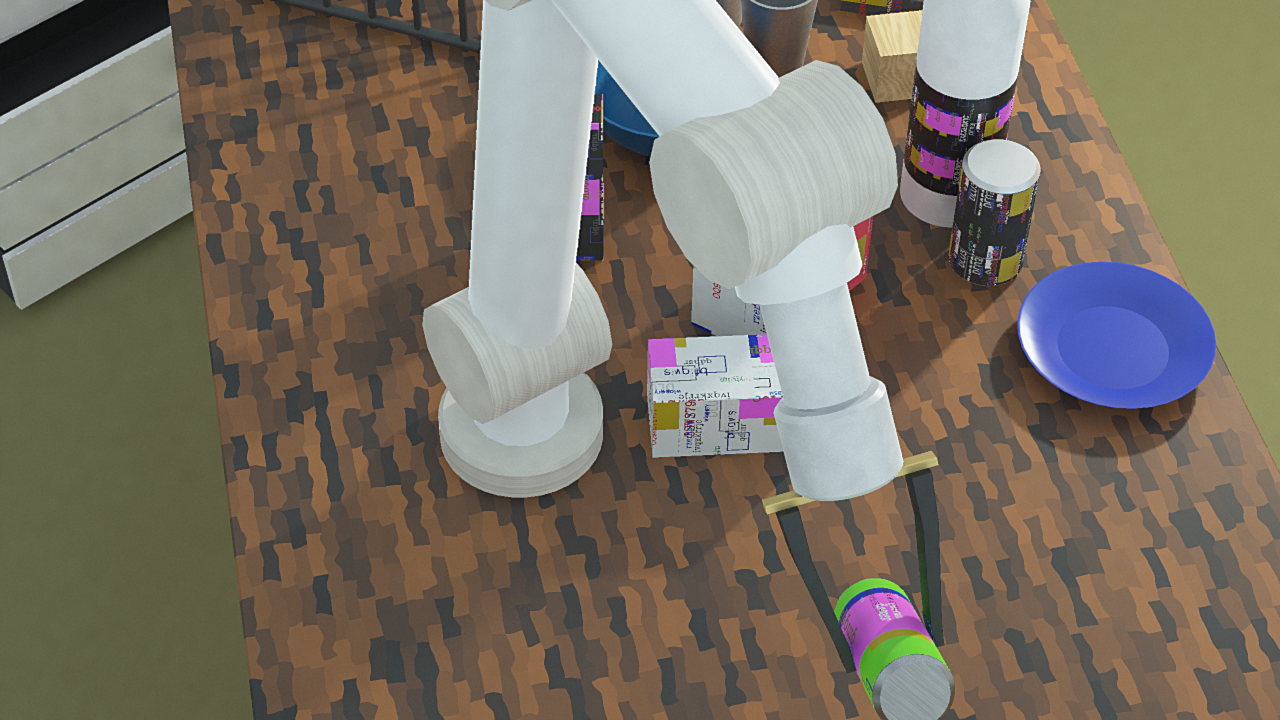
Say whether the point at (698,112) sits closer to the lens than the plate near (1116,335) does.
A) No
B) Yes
B) Yes
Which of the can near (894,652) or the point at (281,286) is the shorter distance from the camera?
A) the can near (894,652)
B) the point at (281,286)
A) the can near (894,652)
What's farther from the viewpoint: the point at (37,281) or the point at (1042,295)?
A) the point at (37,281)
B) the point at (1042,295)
A) the point at (37,281)
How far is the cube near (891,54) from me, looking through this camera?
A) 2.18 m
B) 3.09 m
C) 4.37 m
A) 2.18 m
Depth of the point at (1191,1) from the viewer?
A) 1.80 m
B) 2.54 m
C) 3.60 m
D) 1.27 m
C) 3.60 m
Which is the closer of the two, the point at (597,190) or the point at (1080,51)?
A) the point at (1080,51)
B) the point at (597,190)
B) the point at (597,190)
